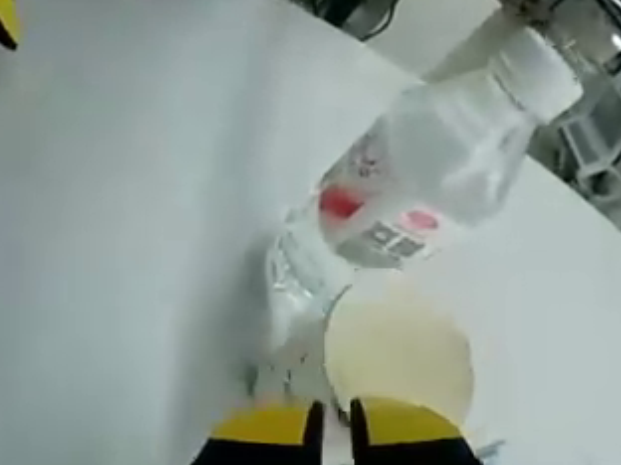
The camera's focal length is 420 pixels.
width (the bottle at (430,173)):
5.7 cm
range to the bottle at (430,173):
15.1 cm
